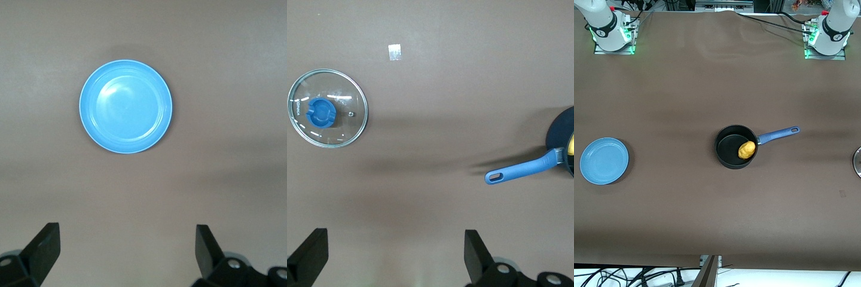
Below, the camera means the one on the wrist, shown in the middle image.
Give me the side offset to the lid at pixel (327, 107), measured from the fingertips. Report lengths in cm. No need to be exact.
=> Left 15 centimeters.
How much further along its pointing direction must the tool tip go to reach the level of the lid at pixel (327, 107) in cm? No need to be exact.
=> Roughly 30 centimeters.
